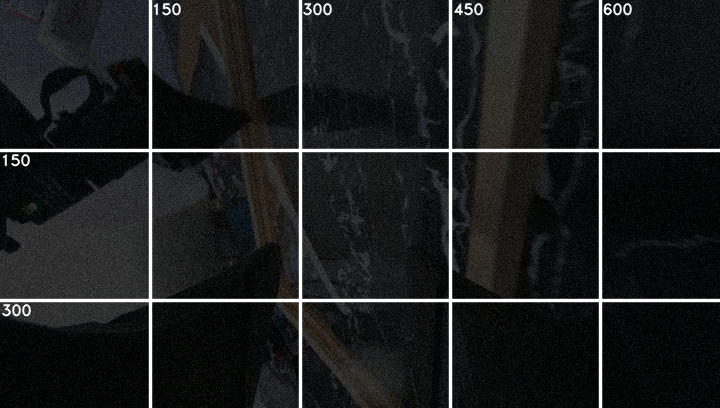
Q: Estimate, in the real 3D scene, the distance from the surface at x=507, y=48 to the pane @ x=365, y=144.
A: Somewhere around 0.128 meters.
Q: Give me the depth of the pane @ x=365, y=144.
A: Approximately 0.250 meters.
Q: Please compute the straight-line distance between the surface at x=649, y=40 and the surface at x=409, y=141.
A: ~0.119 meters
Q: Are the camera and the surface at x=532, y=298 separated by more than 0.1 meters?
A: yes
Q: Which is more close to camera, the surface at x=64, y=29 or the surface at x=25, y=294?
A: The surface at x=64, y=29 is nearer.
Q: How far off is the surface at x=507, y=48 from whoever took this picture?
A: Close to 0.133 meters.
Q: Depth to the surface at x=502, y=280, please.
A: Looks like 0.168 meters.
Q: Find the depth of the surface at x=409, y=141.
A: It's about 0.212 meters away.
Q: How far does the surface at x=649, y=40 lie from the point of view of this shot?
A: 0.110 meters from the camera.
